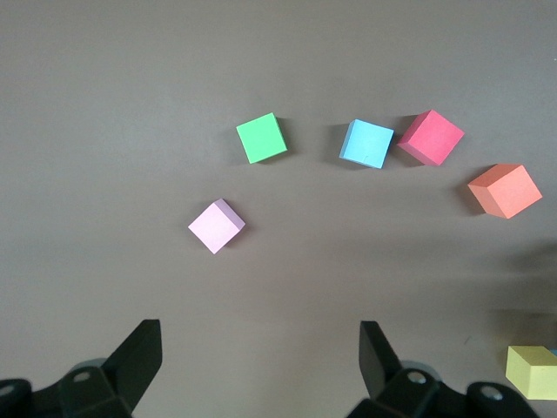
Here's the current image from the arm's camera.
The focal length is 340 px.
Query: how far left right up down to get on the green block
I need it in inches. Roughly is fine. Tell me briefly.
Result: It needs 1 inch to the left and 6 inches up.
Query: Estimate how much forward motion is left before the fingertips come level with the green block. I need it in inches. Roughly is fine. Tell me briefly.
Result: About 14 inches along the axis.
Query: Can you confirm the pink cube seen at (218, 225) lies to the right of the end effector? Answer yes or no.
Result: no
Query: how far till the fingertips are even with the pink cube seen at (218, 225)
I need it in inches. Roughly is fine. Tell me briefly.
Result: 15 inches forward.
